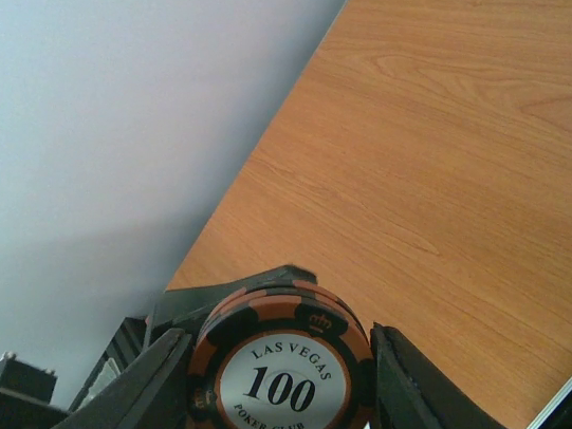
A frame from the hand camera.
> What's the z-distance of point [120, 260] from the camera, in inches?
It's roughly 25.0 inches from the lens.
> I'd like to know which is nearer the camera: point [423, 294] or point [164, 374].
Looks like point [164, 374].
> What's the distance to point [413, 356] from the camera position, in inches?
Looks like 3.2 inches.
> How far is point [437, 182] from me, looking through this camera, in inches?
I'd estimate 17.3 inches.
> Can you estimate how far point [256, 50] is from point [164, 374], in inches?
I get 24.0 inches.
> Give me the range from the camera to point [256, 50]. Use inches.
I'd say 24.2 inches.
